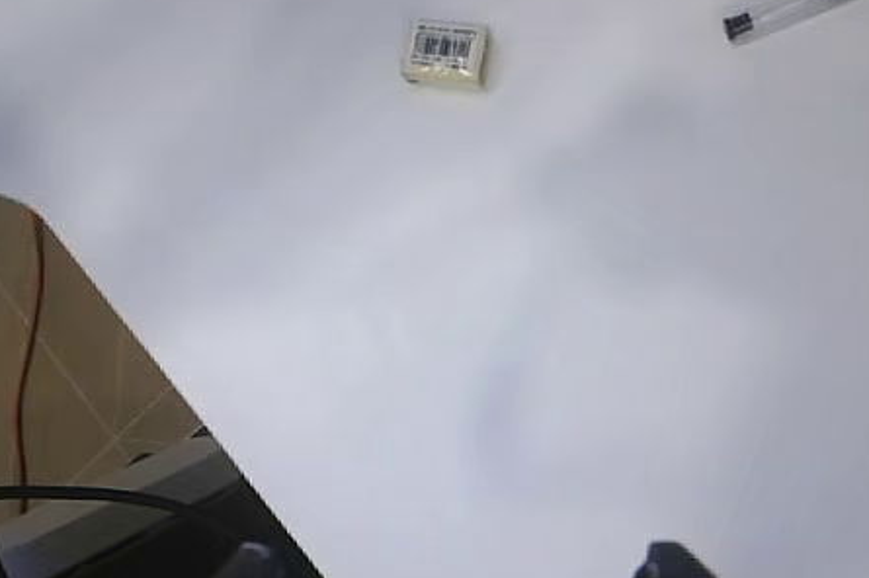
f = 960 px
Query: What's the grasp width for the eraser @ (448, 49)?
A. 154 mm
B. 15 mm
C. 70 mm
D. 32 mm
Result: D.
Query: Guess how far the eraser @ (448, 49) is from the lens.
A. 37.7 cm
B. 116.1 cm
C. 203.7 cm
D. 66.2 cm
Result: A.
